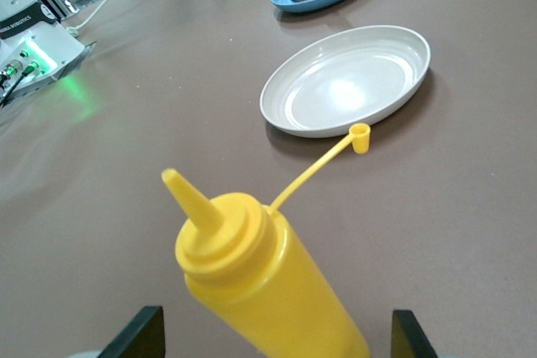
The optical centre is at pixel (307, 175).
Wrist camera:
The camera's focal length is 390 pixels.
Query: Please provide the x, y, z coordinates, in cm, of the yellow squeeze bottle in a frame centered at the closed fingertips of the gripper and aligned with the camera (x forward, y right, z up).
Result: (-2.8, -1.1, 3.0)
